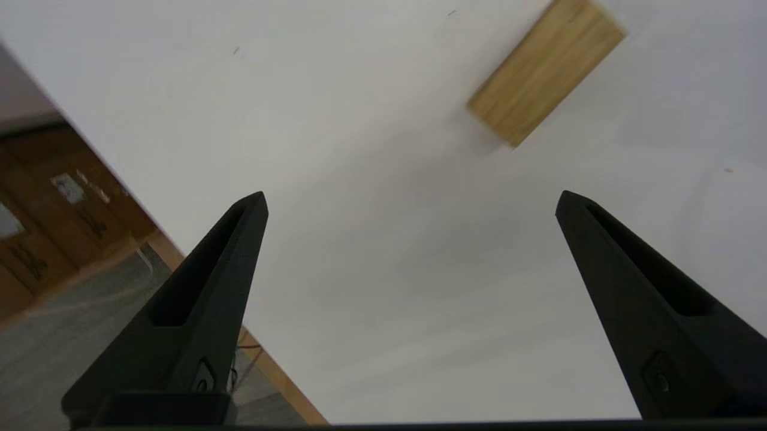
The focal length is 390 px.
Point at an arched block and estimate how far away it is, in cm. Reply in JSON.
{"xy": [545, 71], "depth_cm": 15.8}
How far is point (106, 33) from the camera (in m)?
0.23
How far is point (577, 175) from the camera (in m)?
0.20
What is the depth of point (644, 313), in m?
0.08
